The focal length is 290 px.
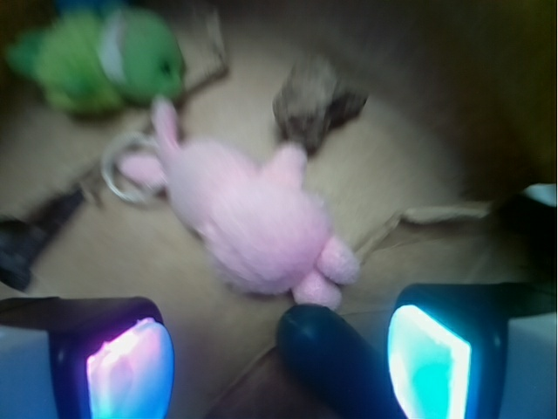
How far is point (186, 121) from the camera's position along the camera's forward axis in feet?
0.443

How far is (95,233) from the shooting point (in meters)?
0.127

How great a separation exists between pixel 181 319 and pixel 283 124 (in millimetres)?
91

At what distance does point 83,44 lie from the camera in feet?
0.357

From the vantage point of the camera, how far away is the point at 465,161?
12.2cm

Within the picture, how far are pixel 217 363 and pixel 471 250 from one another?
0.117 metres

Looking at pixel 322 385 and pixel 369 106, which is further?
pixel 369 106

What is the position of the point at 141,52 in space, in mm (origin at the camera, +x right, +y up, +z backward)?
(-48, 63, -109)

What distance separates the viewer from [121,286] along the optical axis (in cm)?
12.3

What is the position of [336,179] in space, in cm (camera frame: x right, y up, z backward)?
(3.2, 1.5, -12.9)

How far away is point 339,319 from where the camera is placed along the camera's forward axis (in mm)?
96

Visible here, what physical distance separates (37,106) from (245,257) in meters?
0.138

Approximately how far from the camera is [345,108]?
0.122m

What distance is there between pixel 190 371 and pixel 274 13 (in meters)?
0.169

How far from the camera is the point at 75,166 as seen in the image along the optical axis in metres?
0.132

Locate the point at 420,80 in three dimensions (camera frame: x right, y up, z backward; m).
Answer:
(0.068, 0.058, -0.121)

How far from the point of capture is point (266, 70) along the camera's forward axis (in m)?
0.138

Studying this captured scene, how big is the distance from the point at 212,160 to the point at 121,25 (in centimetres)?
7.0

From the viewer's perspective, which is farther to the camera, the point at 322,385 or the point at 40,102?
the point at 40,102

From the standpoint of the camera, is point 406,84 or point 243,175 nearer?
point 243,175

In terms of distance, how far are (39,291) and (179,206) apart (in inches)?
3.39
